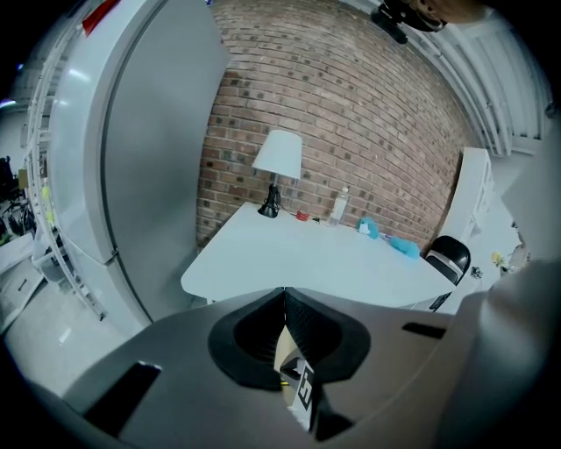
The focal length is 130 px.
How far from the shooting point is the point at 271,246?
390mm

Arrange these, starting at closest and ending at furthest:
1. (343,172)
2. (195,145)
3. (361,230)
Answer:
(195,145)
(343,172)
(361,230)

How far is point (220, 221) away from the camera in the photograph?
0.778 metres

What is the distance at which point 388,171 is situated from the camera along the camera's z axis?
2.294 feet

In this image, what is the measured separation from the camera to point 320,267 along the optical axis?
0.356 meters

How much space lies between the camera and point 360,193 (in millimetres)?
752

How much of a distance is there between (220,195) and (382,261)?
2.902 ft

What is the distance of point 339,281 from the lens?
31.3 centimetres

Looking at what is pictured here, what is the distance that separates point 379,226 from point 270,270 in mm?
928

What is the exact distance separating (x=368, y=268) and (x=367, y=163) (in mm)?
628

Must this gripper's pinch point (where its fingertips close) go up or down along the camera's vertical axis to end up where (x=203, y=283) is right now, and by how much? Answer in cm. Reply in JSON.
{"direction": "down", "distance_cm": 6.1}

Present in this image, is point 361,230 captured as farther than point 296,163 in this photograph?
Yes

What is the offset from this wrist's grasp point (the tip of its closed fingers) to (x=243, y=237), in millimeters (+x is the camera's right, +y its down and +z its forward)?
(-124, -5, 284)

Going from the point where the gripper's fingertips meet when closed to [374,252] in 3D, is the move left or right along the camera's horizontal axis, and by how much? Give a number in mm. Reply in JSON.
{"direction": "right", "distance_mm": 439}

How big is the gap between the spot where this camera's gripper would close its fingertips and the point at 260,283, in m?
0.169

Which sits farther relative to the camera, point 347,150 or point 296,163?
point 347,150

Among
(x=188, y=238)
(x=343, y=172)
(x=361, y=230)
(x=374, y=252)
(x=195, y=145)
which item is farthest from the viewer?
(x=361, y=230)

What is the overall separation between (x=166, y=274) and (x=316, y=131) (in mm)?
1013

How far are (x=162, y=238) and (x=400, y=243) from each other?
122.2 centimetres

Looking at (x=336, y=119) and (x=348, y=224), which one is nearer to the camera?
(x=336, y=119)

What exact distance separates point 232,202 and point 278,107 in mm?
575

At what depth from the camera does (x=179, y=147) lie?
1.285 ft

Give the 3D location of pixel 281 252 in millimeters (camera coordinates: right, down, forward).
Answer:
(1, 89, 378)

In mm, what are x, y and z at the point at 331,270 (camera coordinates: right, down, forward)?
(144, 141, 353)

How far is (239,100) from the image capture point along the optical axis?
0.534 metres

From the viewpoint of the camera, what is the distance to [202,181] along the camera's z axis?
68.4cm

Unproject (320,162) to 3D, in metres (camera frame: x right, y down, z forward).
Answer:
(0.215, -0.325, 0.681)
